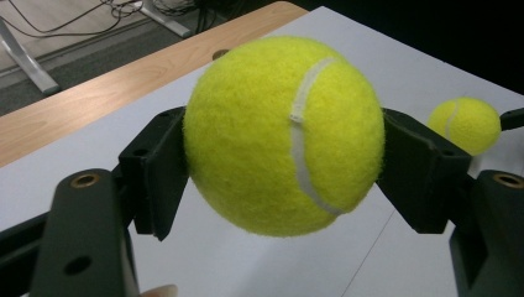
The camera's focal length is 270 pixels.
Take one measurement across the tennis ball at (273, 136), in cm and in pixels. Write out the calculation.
Actual size ≈ 6.6 cm
Opposite edges: (184, 136), (383, 136)
Size in the image = 383 - 184 = 199 px
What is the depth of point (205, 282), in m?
0.208
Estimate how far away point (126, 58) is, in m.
1.489
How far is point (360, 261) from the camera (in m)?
0.229
